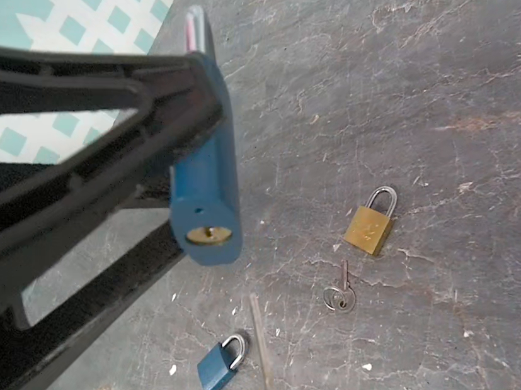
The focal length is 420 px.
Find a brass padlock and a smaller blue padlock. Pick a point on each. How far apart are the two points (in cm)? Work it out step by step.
Brass padlock: at (367, 232), depth ≈ 26.5 cm
Smaller blue padlock: at (216, 368), depth ≈ 29.9 cm
Difference in the image plane ≈ 13.6 cm
Depth difference = 29.9 - 26.5 = 3.4 cm
Straight-line distance = sqrt(difference in the image plane^2 + depth difference^2) = sqrt(13.6^2 + 3.4^2) = 14.0 cm
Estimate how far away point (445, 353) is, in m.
0.220
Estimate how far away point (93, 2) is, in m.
0.659
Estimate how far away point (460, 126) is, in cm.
26.5
